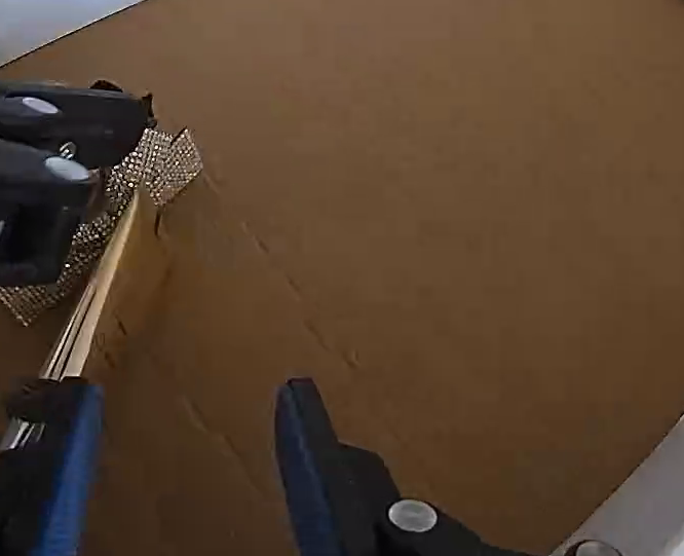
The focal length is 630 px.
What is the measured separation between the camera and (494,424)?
177 millimetres

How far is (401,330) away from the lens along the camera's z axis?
0.616 feet

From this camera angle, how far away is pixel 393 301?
192mm

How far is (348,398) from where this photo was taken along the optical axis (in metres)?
0.176
